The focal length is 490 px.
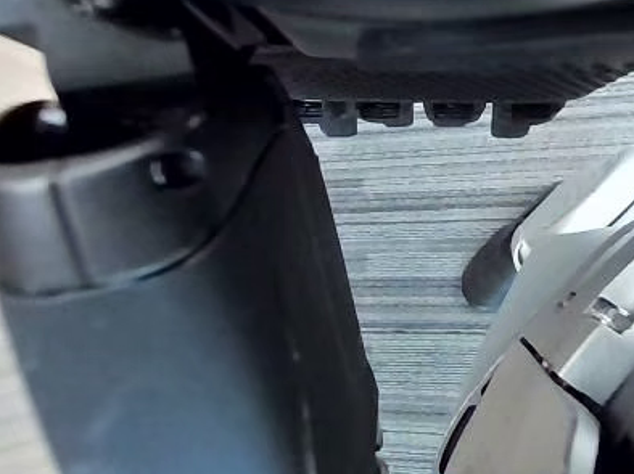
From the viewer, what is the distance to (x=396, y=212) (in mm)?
620

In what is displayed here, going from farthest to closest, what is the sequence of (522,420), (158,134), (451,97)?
1. (522,420)
2. (451,97)
3. (158,134)

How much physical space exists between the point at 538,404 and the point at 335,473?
0.058 m

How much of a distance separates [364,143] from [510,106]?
1.825 feet

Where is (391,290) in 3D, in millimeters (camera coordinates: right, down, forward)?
(95, 69, 616)

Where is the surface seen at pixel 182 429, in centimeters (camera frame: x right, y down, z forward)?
(-1.6, 2.3, 6.0)

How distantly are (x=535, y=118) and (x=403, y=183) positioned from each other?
52.7 cm

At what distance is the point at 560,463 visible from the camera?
0.088 m

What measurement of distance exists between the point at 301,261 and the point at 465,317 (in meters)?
0.553

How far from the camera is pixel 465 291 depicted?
0.577m

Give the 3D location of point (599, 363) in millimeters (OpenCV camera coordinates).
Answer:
(62, 28, 102)

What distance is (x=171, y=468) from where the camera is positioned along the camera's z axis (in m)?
0.062

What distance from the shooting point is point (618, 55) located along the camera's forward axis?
0.184 feet

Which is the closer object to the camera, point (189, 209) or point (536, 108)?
point (189, 209)

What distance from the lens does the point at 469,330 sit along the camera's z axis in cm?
57.6

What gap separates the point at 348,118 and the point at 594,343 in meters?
0.075

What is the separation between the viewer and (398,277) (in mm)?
614

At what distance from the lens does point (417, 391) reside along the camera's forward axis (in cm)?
59.6

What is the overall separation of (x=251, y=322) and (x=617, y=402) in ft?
0.267

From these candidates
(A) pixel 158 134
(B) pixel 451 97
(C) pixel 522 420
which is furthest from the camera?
(C) pixel 522 420

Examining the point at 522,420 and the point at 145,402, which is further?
the point at 522,420

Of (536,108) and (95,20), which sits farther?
(536,108)

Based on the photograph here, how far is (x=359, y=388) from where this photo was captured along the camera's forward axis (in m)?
0.083
